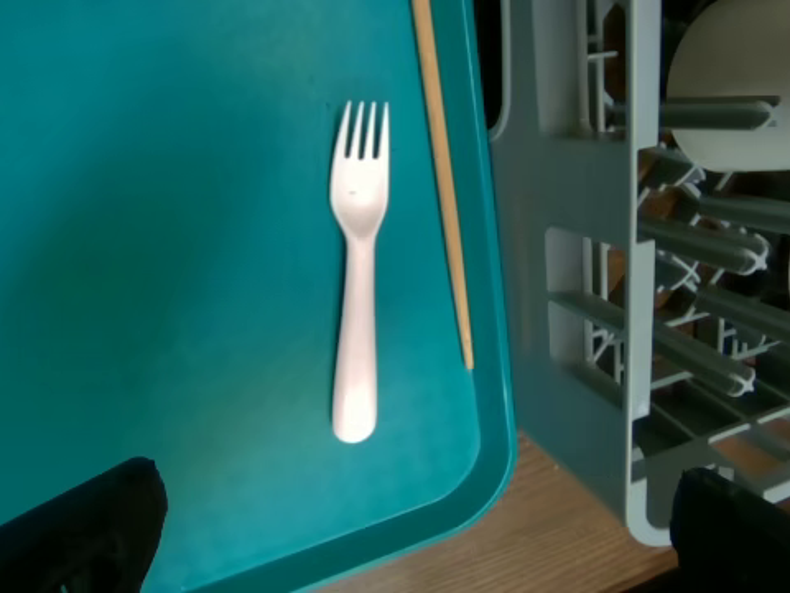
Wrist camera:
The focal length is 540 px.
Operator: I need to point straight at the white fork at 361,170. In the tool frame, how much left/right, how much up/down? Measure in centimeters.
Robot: Left by 2.4 cm, then up by 2.0 cm.
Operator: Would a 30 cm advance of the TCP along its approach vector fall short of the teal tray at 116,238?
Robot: No.
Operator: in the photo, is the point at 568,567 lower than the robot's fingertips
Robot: Yes.
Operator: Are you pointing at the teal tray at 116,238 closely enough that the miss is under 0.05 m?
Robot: No.
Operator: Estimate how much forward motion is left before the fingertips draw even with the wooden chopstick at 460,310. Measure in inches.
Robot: Approximately 6.5 in.
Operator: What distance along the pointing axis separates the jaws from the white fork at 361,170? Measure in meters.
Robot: Approximately 0.157 m.
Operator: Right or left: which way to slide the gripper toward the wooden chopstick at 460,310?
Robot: Right.
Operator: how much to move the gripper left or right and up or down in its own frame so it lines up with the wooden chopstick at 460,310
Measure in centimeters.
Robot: Right by 2.1 cm, then down by 5.1 cm.
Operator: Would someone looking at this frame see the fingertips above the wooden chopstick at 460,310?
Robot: No.
